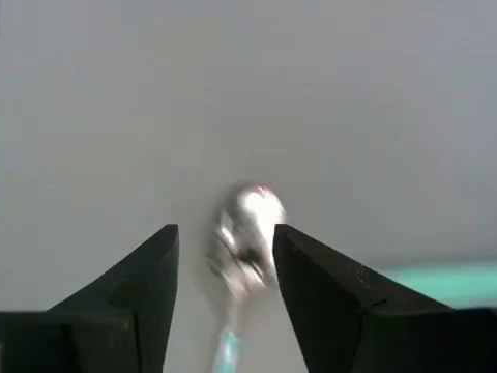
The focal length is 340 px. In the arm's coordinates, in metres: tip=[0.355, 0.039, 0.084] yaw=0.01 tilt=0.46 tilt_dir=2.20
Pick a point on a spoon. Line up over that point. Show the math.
Spoon: at (241, 262)
Where the gripper would land: (262, 217)
Offset right in the image ≈ -0.011 m
Offset up in the image ≈ -0.025 m
Image right, in the arm's axes = (cos(yaw), sin(yaw)) = (cos(0.01), sin(0.01)) = (1.000, 0.010)
Image up, in the arm's axes = (-sin(yaw), cos(yaw)) = (-0.010, 1.000)
Move = offset right × image right + offset up × image up = -0.011 × (1.000, 0.010) + (-0.025) × (-0.010, 1.000) = (-0.011, -0.025) m
Goal = tip + move = (0.355, 0.039) + (-0.011, -0.025) = (0.344, 0.014) m
Distance to move = √((-0.011)² + (-0.025)²) = 0.027 m
Lined up before moving (within 0.02 m)? 0.027 ≥ 0.02, so no
